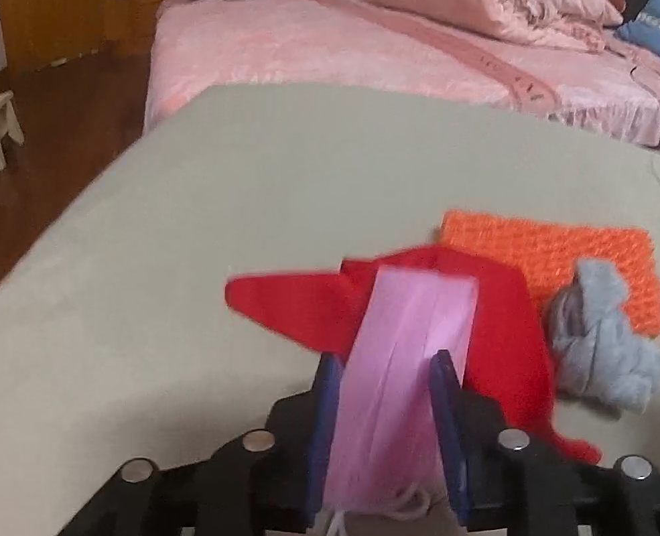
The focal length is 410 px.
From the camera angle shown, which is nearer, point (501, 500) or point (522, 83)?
point (501, 500)

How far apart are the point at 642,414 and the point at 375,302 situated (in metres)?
0.14

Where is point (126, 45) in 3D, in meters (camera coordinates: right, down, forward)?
(-1.571, -1.610, 2.465)

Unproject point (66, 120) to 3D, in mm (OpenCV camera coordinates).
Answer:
(-1369, -723, 1681)

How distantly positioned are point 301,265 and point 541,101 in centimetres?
68.3

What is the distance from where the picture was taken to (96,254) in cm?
21.3

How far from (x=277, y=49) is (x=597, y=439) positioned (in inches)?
30.64

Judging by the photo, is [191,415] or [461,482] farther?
[191,415]

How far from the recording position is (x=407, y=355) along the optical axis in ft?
0.44

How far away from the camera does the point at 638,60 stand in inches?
41.00

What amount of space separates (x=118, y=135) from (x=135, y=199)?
158.3cm

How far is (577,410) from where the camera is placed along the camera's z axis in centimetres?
14.5

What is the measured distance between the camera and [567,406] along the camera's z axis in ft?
0.48

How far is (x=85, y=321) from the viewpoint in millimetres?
179

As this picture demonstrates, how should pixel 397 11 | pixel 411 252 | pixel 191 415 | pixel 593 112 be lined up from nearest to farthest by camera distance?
pixel 191 415 → pixel 411 252 → pixel 593 112 → pixel 397 11

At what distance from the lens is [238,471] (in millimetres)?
70

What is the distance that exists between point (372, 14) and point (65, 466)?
4.064 feet

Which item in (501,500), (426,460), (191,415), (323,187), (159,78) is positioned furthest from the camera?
(159,78)

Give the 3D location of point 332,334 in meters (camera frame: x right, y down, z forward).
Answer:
(0.001, 0.028, 0.170)

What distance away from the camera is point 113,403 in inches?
5.88

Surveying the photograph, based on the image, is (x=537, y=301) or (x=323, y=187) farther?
(x=323, y=187)

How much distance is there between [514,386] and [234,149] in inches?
10.00

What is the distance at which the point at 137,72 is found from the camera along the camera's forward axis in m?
2.16
